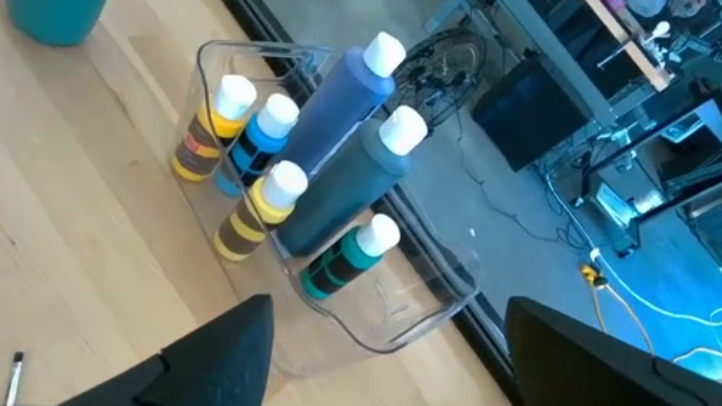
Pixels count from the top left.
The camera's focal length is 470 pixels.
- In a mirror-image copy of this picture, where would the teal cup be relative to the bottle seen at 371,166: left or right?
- right
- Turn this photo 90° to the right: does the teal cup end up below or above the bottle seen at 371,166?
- above
